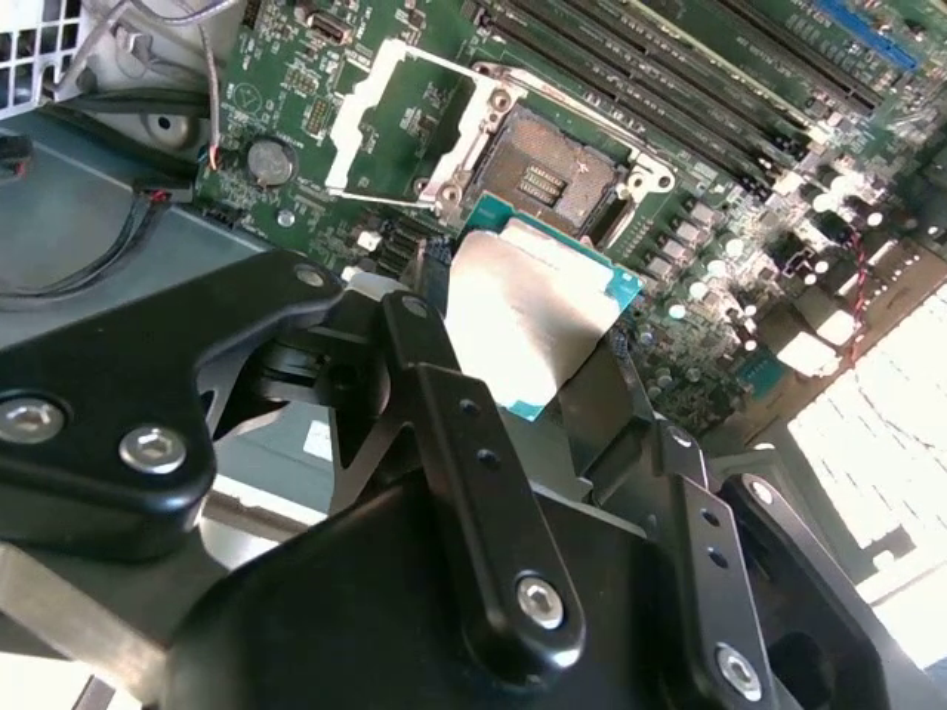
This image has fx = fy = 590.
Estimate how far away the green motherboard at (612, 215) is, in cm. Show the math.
Real span ≈ 32.4 cm
Opposite edges: (212, 215), (910, 215)
Span in pixels = 910 - 212 = 698 px
Distance from the camera = focal length × real span / span in pixels = 590 × 32.4 / 698 = 27.4 cm
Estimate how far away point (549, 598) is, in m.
0.064
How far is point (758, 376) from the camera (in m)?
0.314
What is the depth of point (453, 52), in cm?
24.0
